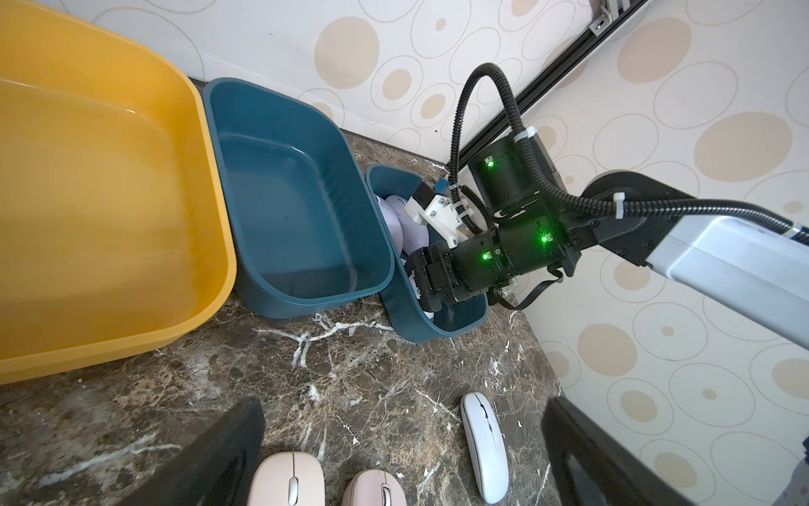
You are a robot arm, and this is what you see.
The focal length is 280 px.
Q: How far does the arm still need to advance before the fingertips are even with the yellow bin near <119, 259>?
A: ~12.6 cm
Q: How far vertically does the white mouse near <484, 438> sit from the gripper's forward line, in the gripper's own frame?
A: down 25.8 cm
Q: What's the range from the camera to the white mouse near <484, 438>?
A: ~34.7 cm
